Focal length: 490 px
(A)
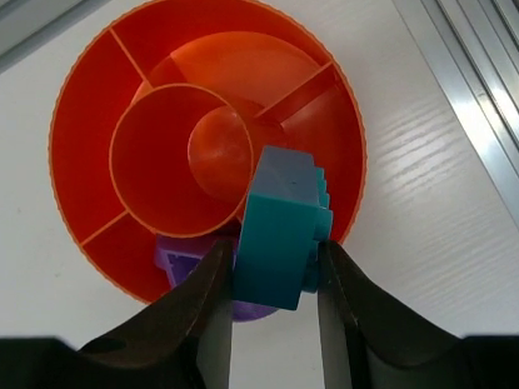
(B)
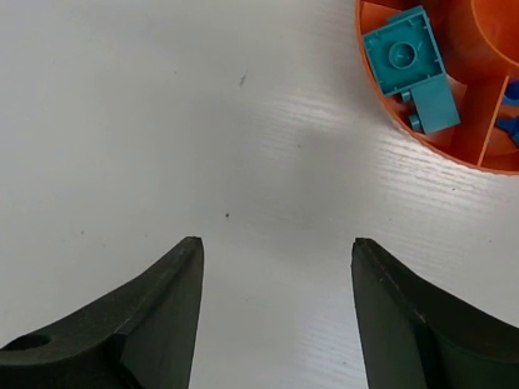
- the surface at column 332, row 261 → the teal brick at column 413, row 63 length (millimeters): 150
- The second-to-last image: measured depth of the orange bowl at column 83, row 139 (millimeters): 253
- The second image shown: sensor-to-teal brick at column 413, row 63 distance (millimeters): 226
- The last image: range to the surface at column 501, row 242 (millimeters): 307
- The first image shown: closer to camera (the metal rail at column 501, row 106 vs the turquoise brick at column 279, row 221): turquoise brick
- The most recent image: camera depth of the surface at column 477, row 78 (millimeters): 237
